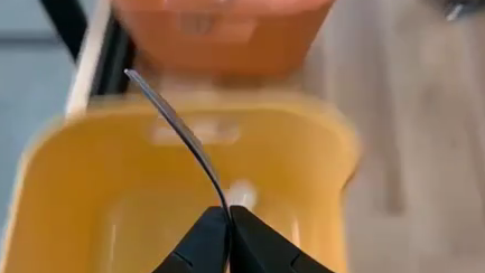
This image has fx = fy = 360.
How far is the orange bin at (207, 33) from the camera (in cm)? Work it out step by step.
Real size ≈ 12.2 cm
Edge pixels: (118, 15), (326, 15)
Size in the image = 326 - 118 = 208 px
Depth = focal length · real size / size in the image = 360 · 12.2 / 208 = 21.1 cm
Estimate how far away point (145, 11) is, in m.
0.206
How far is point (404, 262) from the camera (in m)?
0.192
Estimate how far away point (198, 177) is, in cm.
20.4
